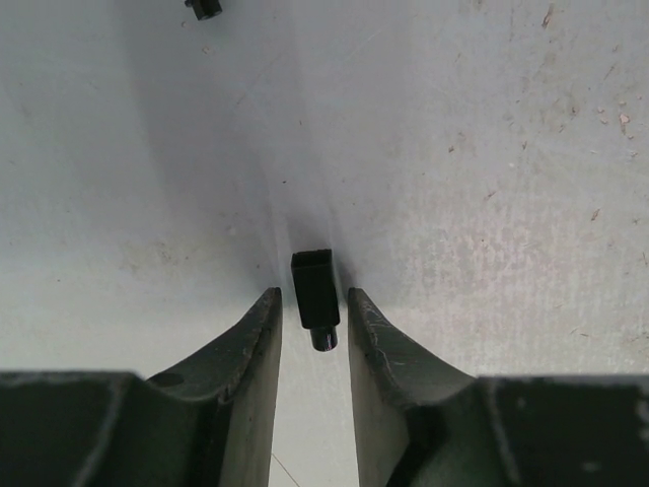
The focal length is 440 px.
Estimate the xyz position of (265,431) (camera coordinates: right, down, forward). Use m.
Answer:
(-0.014, 0.043, 0.099)

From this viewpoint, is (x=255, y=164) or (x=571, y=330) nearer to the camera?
(x=255, y=164)

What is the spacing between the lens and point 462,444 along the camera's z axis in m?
0.040

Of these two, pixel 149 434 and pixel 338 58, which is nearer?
pixel 149 434

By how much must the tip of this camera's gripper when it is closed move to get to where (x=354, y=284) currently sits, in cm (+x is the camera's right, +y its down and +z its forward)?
(1.4, -0.4, 0.1)

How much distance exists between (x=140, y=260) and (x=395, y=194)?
88mm

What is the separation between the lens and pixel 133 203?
0.456 ft

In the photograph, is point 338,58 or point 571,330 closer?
point 338,58

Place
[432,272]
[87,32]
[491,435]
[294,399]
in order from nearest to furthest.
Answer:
[491,435] → [87,32] → [432,272] → [294,399]

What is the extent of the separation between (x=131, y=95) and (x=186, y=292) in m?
0.066

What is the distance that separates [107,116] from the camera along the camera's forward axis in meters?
0.128

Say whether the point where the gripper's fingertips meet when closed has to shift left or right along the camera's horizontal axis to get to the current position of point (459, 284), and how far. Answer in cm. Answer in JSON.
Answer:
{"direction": "right", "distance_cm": 5.0}

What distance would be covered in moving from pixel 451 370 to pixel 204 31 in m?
0.107

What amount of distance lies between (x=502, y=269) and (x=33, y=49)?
15.8 centimetres

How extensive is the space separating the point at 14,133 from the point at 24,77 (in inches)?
0.69

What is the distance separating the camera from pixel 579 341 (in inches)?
6.27

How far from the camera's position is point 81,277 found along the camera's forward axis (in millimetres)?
150

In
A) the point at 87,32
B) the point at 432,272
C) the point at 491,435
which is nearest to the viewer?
the point at 491,435

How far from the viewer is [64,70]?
0.123 meters

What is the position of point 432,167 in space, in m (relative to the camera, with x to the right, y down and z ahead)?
(0.033, -0.023, 0.134)

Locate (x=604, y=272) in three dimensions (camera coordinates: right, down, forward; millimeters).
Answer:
(95, 10, 148)

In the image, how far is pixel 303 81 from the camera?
0.124 meters

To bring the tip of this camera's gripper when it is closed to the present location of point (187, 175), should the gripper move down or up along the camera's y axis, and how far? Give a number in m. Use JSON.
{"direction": "up", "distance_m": 0.039}

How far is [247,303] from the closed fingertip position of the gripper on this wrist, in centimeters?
2.4

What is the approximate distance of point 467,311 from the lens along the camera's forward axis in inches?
6.08

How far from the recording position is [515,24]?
118 mm

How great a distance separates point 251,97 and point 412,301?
85 millimetres
